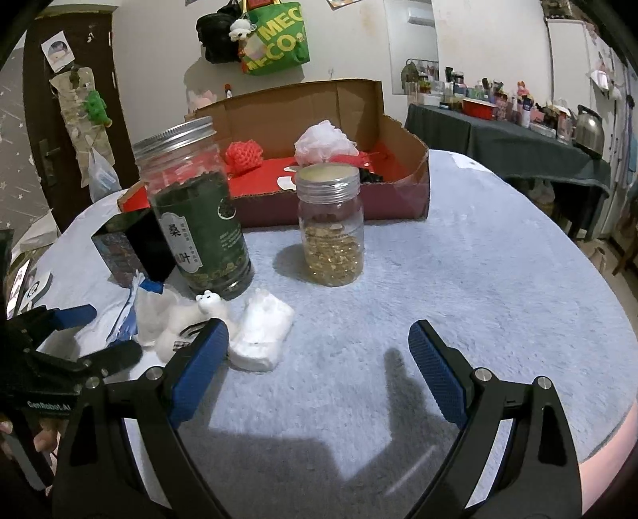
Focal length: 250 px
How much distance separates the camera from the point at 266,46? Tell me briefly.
0.814 metres.

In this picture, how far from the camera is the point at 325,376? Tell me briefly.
It's about 0.120 metres away.

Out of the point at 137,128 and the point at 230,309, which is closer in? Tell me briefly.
Going with the point at 230,309.

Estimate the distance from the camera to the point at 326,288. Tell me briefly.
Somewhere near 0.172 metres.

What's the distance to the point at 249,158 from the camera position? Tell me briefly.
The point at 249,158 sits about 0.376 metres away.

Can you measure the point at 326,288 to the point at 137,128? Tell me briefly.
approx 1.833 metres

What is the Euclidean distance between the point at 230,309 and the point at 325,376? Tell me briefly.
Roughly 0.085 metres in a straight line.

